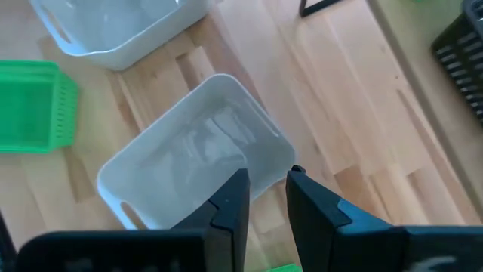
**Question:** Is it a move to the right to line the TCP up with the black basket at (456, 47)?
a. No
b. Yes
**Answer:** b. Yes

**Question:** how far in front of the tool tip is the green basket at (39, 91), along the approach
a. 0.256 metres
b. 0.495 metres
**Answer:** a. 0.256 metres

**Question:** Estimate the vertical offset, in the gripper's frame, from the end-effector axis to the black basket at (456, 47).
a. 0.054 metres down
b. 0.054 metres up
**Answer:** b. 0.054 metres up

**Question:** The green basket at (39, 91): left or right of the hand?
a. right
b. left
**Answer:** b. left

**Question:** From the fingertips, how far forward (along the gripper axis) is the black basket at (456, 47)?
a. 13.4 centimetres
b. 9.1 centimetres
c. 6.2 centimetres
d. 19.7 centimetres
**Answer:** b. 9.1 centimetres

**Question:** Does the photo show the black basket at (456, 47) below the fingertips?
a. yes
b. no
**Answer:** b. no

